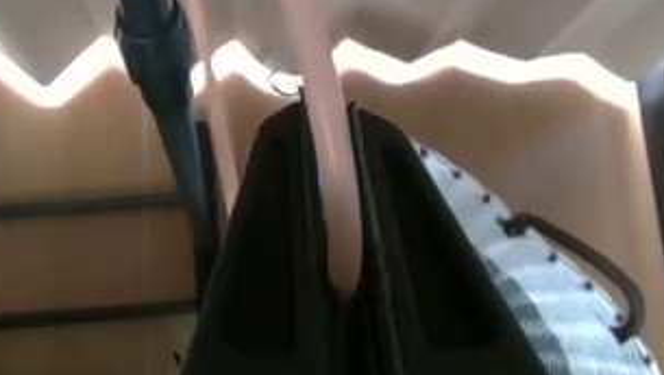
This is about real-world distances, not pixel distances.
Euclidean distance the point at (83, 38) to the point at (591, 83)	76.1 centimeters
depth of the point at (83, 38)	87.0 centimeters
the point at (436, 25) distance to camera	97.6 centimeters
the point at (77, 14) depth (from camera)	80.5 centimeters
